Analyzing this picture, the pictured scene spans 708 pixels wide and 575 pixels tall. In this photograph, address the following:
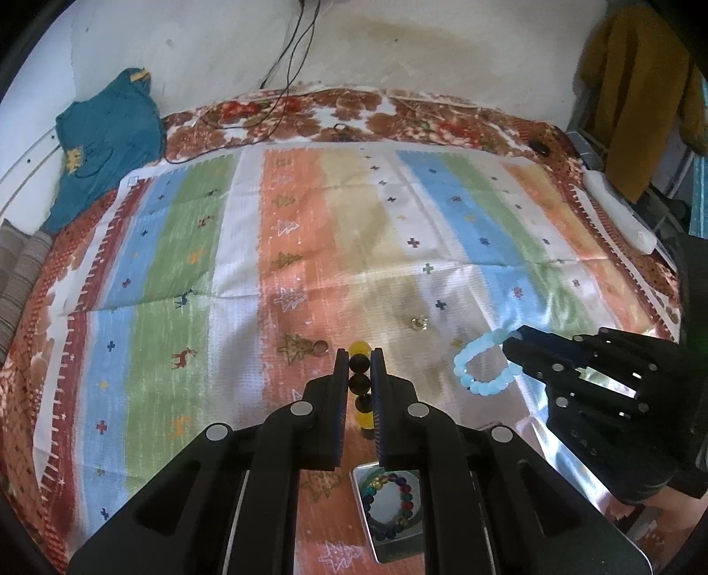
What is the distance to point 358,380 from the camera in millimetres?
114

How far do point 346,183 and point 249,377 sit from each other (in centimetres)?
38.3

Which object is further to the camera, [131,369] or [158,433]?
[131,369]

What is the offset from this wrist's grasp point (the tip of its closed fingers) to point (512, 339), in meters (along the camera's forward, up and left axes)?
(0.035, 0.002, -0.107)

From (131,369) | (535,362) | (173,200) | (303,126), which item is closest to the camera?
(535,362)

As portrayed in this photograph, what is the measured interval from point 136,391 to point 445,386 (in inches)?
14.49

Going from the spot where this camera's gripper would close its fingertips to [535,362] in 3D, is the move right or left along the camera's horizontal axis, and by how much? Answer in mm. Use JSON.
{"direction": "right", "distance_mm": 109}

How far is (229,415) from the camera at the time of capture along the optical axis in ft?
0.772

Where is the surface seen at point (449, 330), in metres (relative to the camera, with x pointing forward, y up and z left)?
(0.327, -0.049, -0.114)

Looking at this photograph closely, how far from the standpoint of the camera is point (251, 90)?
0.667m

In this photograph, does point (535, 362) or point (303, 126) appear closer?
point (535, 362)

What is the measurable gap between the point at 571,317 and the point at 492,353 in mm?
206

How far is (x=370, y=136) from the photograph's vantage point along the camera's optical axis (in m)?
0.643

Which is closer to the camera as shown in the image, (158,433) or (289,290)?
(158,433)

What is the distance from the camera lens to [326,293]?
34.4 centimetres

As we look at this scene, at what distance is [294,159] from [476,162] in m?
0.480

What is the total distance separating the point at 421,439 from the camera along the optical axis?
0.068 m

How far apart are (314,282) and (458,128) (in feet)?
2.407

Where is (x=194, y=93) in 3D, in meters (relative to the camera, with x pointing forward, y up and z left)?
(0.606, 0.672, 0.553)

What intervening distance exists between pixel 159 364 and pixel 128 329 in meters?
0.084

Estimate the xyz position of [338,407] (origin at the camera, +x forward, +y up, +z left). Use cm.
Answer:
(8.2, -3.7, 0.6)

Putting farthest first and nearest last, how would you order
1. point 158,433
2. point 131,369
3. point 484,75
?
point 484,75 > point 131,369 > point 158,433

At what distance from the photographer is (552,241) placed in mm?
480

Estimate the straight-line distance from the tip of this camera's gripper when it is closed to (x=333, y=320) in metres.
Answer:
0.196

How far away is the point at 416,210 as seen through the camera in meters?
0.457

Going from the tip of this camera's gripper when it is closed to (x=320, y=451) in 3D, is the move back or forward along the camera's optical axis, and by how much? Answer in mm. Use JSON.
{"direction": "back", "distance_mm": 66}

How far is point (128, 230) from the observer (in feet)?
1.229
